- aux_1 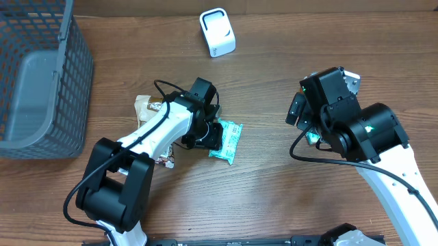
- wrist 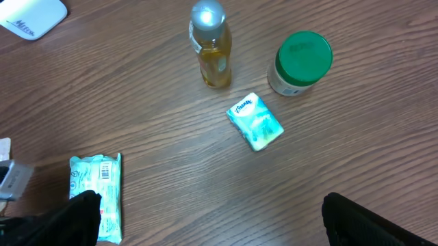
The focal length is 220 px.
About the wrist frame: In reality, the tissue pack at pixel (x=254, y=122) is 73 mm wide.
